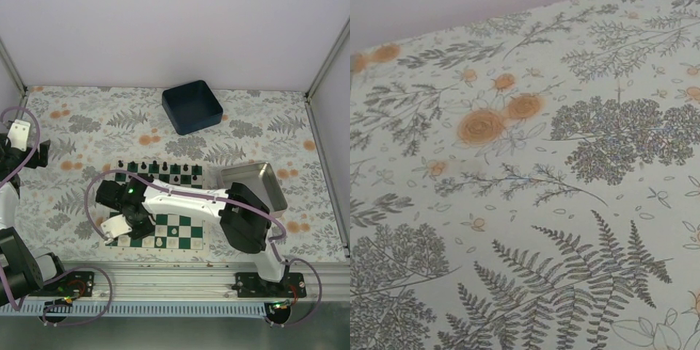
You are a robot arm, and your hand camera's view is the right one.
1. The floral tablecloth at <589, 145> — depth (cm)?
35.6 cm
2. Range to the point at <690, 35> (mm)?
412 mm
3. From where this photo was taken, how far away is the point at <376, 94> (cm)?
43.6 cm
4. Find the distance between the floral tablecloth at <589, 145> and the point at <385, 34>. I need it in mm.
273 mm
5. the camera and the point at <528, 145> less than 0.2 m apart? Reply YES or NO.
NO
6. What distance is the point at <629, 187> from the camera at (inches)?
12.9 in
